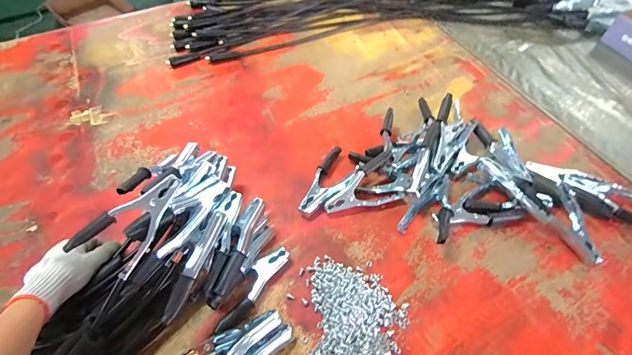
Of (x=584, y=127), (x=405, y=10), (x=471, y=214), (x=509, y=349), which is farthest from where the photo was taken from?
(x=405, y=10)

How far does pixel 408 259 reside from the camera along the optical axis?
54.7 cm

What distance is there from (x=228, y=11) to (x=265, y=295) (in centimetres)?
79.5

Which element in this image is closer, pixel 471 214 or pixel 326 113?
pixel 471 214

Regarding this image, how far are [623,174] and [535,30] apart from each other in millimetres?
492

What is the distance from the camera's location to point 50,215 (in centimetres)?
60.7

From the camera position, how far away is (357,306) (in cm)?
48.7

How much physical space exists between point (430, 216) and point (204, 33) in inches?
28.10

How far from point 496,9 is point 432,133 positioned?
0.62 metres

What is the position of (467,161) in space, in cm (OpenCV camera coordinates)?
(28.3, -3.0, 65.2)

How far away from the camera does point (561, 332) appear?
0.48 metres

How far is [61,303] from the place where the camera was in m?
0.46

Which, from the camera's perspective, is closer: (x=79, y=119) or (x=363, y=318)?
(x=363, y=318)

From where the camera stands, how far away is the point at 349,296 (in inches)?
19.44

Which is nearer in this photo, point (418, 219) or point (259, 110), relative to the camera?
point (418, 219)

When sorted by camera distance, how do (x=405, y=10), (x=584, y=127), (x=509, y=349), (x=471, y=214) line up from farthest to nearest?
(x=405, y=10)
(x=584, y=127)
(x=471, y=214)
(x=509, y=349)

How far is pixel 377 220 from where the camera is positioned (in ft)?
1.93

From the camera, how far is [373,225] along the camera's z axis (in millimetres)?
583

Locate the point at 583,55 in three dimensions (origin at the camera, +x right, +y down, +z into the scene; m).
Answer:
(0.661, -0.303, 0.862)

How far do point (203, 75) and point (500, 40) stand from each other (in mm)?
759

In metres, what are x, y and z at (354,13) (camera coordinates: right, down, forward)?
(0.109, -0.464, 0.983)

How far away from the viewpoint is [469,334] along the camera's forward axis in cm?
48.2

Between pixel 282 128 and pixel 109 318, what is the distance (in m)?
0.44
